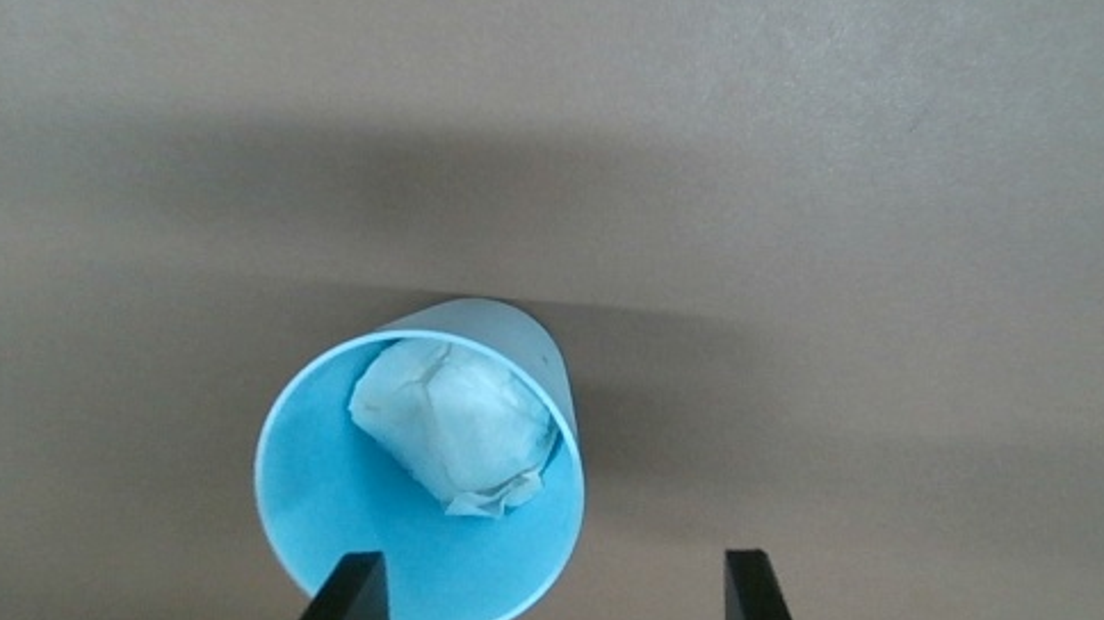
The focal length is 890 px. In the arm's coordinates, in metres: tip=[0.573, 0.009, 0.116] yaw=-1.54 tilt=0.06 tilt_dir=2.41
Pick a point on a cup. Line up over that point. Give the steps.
Cup: pixel (331, 498)
Where the gripper would land: (592, 395)
Gap right in the picture ≈ -0.066 m
Gap up in the picture ≈ -0.012 m
Picture right, in the arm's axes = (cos(yaw), sin(yaw)) = (cos(-1.54), sin(-1.54)) = (0.031, -1.000)
Picture up, in the arm's axes = (-sin(yaw), cos(yaw)) = (1.000, 0.031)
Move = gap right * picture right + gap up * picture up = -0.066 * (0.031, -1.000) + (-0.012) * (1.000, 0.031) = (-0.014, 0.066) m
New position = tip + move = (0.573, 0.009) + (-0.014, 0.066) = (0.559, 0.075) m
Distance to move = sqrt((-0.014)^2 + 0.066^2) = 0.067 m
Lined up before the move (within 0.02 m)? 0.067 >= 0.02, so no
